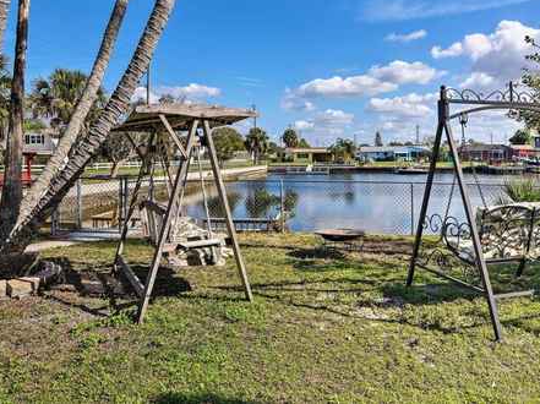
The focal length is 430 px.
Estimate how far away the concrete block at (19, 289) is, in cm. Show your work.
Endpoints: (7, 288), (34, 288)
Physical size ≈ 27.5 cm
Size in pixels = 34 - 7 = 27 px
Distance from the camera = focal length · physical size / size in pixels = 430 · 27.5 / 27 = 438.0 cm
